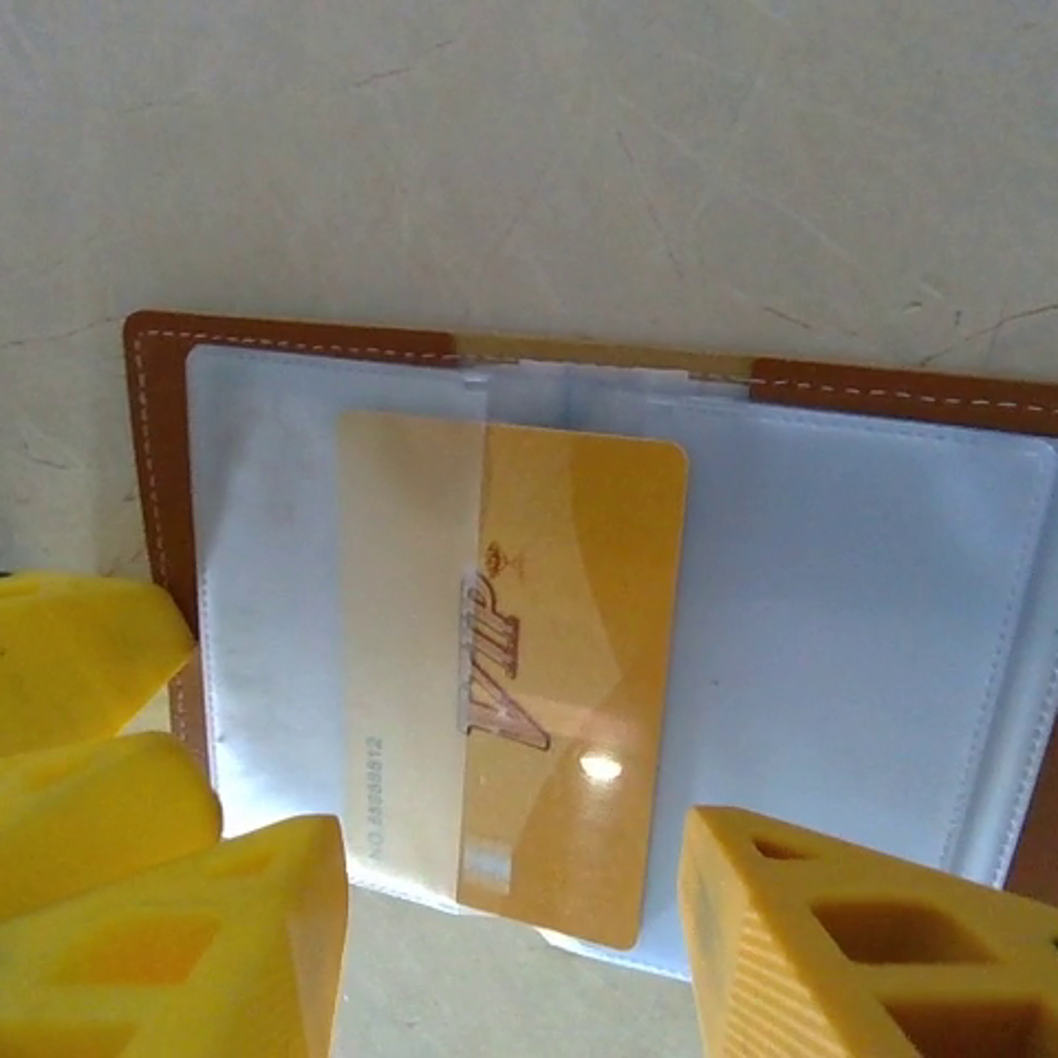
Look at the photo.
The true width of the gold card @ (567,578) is 5.2 centimeters.
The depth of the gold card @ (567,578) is 12.9 centimeters.
